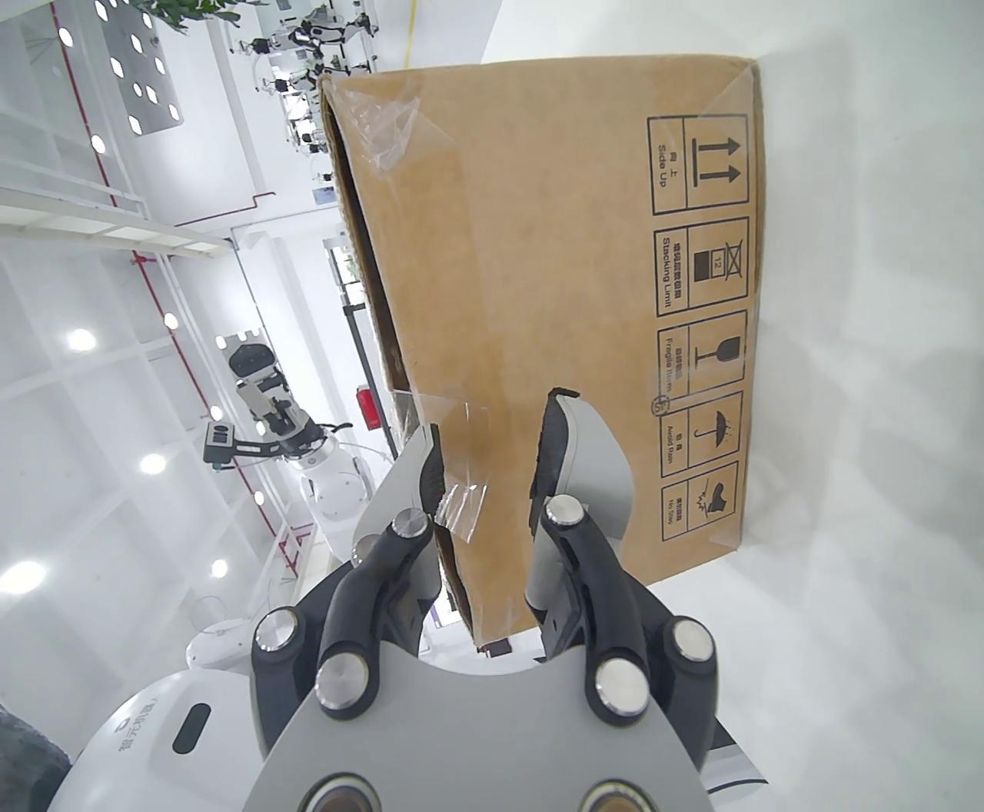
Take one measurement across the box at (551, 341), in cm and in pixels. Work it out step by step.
Actual size ~ 17.5 cm
Edges: (385, 365), (755, 312)
Apparent size = sqrt((755 - 385)**2 + (365 - 312)**2) = 374 px
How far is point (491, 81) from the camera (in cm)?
11.9
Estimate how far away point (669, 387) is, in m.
0.178
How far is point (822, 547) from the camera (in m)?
0.168
